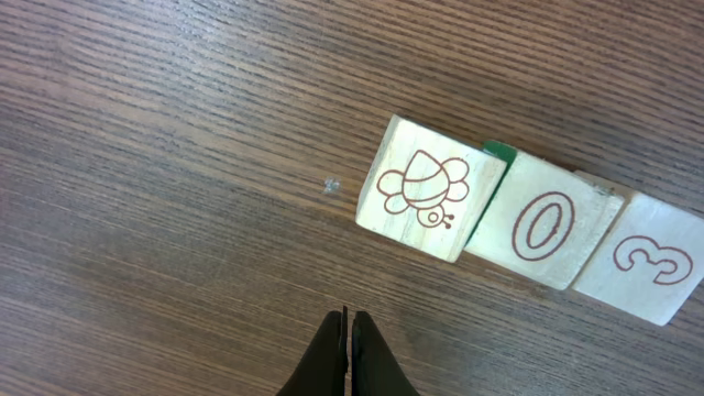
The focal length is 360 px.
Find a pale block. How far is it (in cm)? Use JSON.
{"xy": [433, 177], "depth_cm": 9.0}
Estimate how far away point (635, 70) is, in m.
0.11
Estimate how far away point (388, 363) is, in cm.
6.5
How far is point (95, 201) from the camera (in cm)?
13.4
